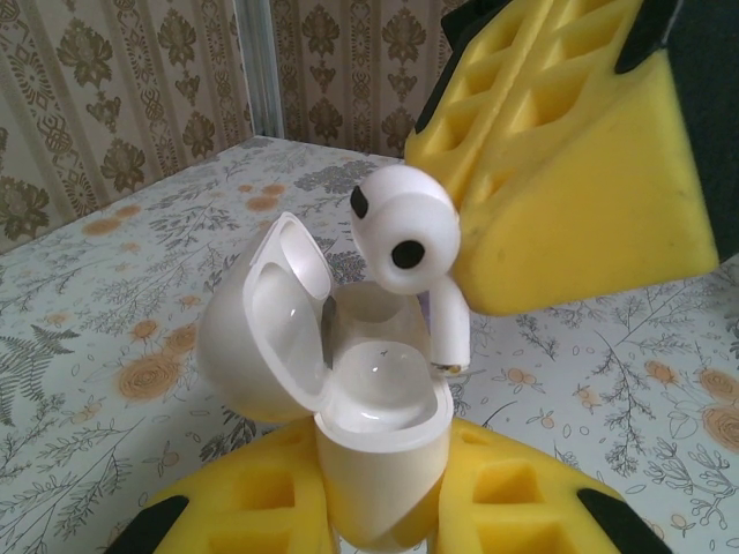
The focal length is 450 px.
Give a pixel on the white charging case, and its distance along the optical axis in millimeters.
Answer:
(375, 427), 66 millimeters

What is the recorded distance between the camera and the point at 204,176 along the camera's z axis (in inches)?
24.68

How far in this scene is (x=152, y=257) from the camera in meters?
0.455

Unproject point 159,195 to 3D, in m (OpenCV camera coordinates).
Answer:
(-0.275, -0.106, 0.577)

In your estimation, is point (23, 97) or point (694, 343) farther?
point (23, 97)

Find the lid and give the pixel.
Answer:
(260, 324)

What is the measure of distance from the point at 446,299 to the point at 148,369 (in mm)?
323

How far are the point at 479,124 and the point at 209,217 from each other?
19.56 inches

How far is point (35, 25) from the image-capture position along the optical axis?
1.548 feet

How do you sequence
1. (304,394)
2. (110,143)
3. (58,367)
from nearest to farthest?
(304,394) → (58,367) → (110,143)

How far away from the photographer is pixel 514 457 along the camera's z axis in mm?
70

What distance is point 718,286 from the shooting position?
414 mm

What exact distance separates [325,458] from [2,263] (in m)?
0.530

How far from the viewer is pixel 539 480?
64mm

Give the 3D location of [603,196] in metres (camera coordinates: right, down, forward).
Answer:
(0.032, -0.011, 0.061)

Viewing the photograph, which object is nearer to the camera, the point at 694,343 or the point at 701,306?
the point at 694,343

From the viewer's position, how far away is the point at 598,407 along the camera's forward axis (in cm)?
30.1

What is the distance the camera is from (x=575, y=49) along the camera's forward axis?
7.2 centimetres

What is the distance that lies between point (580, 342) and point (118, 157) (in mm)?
593

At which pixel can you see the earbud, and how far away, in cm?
[403,231], 5.6 cm
